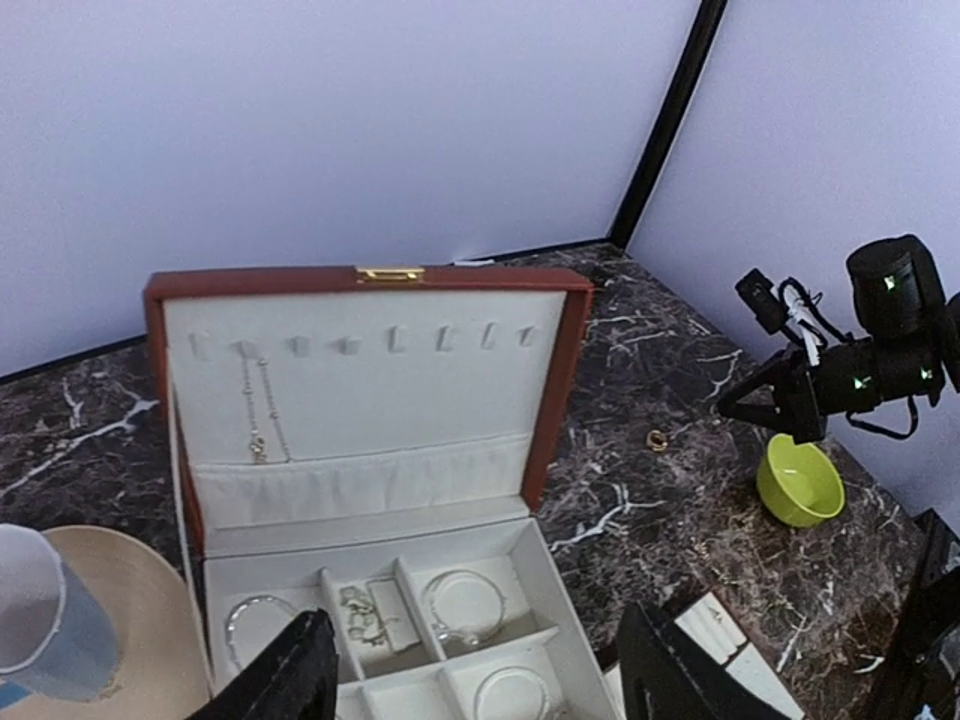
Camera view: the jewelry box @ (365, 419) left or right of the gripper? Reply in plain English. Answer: left
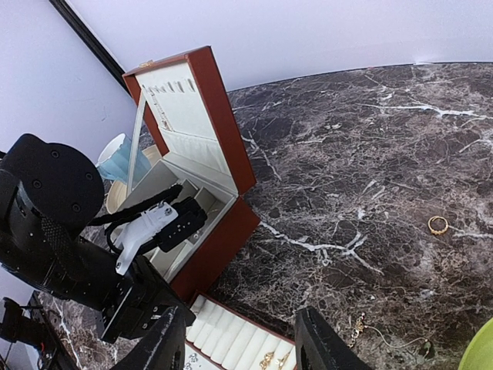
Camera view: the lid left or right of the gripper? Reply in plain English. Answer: left
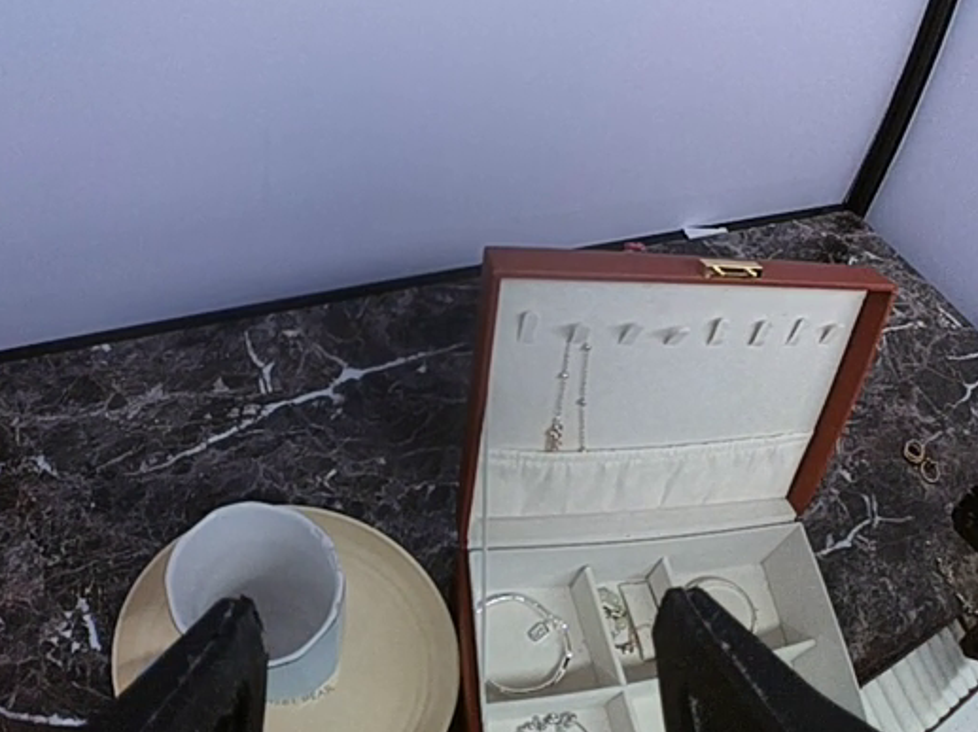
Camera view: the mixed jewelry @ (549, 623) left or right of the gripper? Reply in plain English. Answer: right
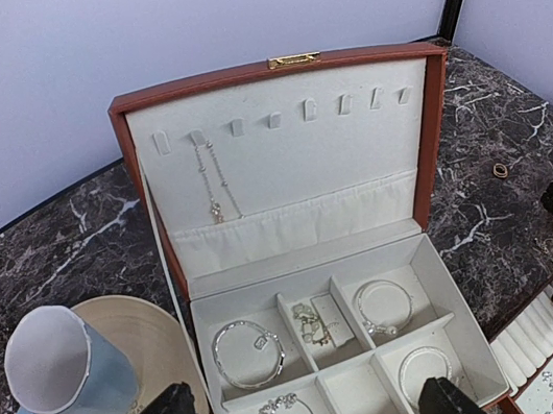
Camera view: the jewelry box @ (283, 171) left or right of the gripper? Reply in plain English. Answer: left
